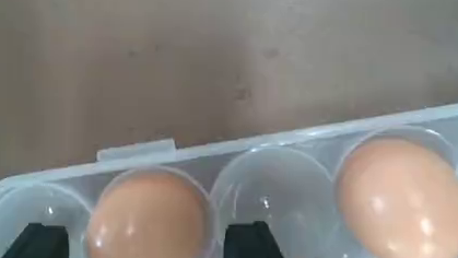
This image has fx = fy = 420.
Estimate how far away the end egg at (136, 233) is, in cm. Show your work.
Physical size ≈ 4.3 cm
Endpoints: (86, 233), (204, 233)
Apparent size = 204 - 86 = 118 px
Depth = focal length × physical size / apparent size = 420 × 4.3 / 118 = 15.3 cm
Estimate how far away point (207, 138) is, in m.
0.191
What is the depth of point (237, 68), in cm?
18.7
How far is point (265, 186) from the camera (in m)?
0.172
